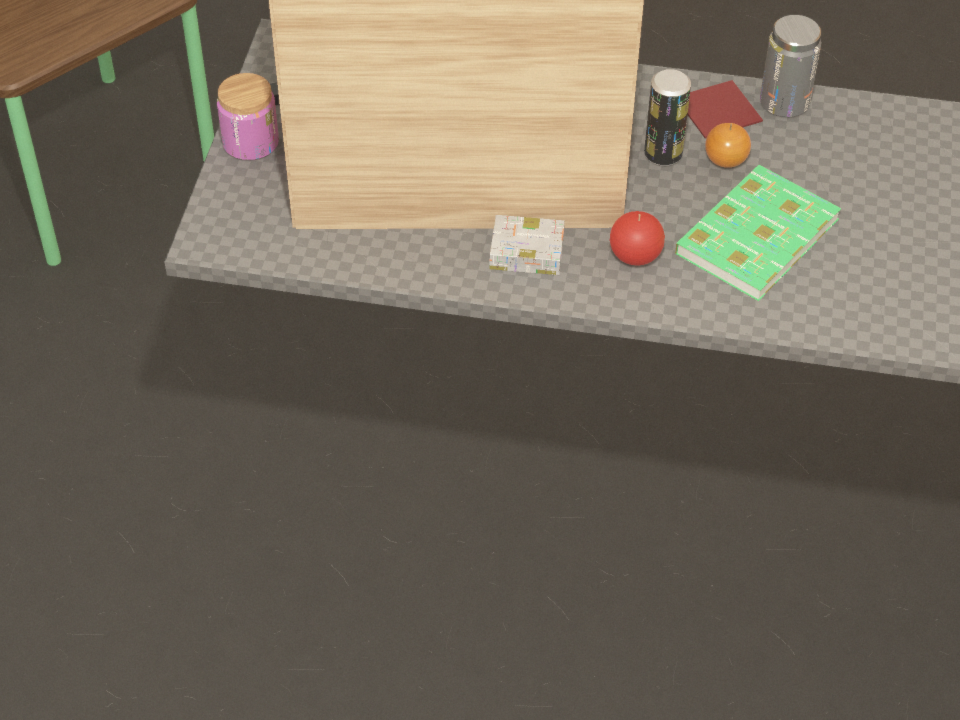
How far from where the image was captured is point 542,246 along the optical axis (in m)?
2.361

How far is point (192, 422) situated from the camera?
10.836ft

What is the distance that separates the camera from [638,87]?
8.547 ft

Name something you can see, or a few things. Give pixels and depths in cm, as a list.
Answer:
- box [527, 244]: 236.3 cm
- jar [790, 66]: 248.9 cm

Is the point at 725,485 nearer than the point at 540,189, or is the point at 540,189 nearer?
the point at 540,189

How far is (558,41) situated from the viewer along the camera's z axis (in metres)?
2.179

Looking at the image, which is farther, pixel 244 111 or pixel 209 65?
pixel 209 65

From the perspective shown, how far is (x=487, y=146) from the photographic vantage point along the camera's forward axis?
7.575 ft

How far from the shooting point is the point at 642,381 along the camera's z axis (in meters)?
3.370

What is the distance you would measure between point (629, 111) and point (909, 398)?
1.296 meters

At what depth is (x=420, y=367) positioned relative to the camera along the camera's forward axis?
3389mm

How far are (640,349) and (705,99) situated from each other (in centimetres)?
90.8

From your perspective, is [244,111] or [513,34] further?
[244,111]

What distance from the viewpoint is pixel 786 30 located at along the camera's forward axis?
2481 millimetres

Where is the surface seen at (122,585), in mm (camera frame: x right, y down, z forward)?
(-605, 381, 3076)

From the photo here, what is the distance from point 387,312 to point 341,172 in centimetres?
114.7

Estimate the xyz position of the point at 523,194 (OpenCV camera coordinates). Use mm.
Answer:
(57, -216, 2375)

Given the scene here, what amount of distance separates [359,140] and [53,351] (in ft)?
4.307
